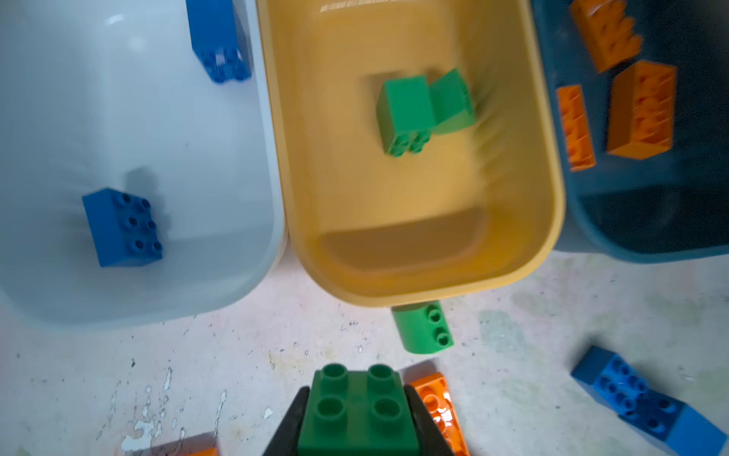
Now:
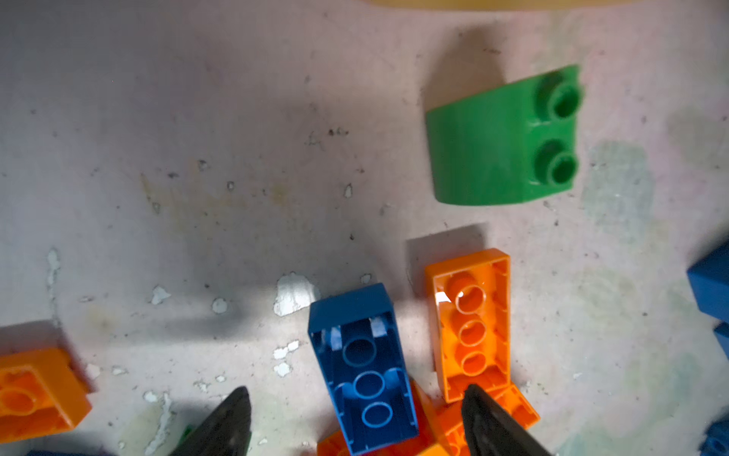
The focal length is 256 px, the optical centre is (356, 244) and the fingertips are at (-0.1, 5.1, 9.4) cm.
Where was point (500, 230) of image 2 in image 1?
[443, 361]
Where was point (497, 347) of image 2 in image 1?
[459, 436]
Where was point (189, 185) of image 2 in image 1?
[288, 354]
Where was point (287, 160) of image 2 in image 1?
[331, 338]
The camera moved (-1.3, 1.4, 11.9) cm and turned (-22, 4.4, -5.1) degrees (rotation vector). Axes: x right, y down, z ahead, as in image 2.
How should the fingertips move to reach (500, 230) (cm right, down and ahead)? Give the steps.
Same point in image 1: (443, 361)
Lens distortion: small
Without the rotation = (443, 361) rotated by (22, -4.4, 5.1) degrees = (409, 260)
Shift in x = 409 - 500 = -91 px
Pixels from centre = 409 - 356 = 53 px
Depth = (focal length * move right - pixels from centre * move ahead) / shift = (256 * (-1.3) - 53 * 11.9) / (-91) = (-332.8 - 630.7) / (-91) = -963.5 / (-91) = 10.6 cm
Right of the camera = (x - centre x) * depth / focal length = (500 - 356) * 10.6 / 256 = 6.0 cm
Down from the camera = (y - centre y) * depth / focal length = (230 - 244) * 10.6 / 256 = -0.6 cm
Offset = (right, down, depth) - fingertips = (6.0, -0.6, 10.6) - (-0.1, 5.1, 9.4) = (6.1, -5.7, 1.2) cm
Between the fingers? no
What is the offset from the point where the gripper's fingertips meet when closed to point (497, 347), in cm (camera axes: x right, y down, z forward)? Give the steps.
Same point in image 1: (459, 436)
Lens distortion: small
Without the rotation = (459, 436) rotated by (22, -4.4, 5.1) degrees = (411, 315)
Shift in x = 411 - 497 = -86 px
Pixels from centre = 411 - 356 = 55 px
Depth = (focal length * move right - pixels from centre * move ahead) / shift = (256 * (-1.3) - 55 * 11.9) / (-86) = (-332.8 - 654.5) / (-86) = -987.3 / (-86) = 11.5 cm
Right of the camera ~ 6.4 cm
Down from the camera ~ 4.3 cm
Offset = (right, down, depth) - fingertips = (6.4, 4.3, 11.5) - (-0.1, 5.1, 9.4) = (6.5, -0.8, 2.1) cm
Between the fingers? no
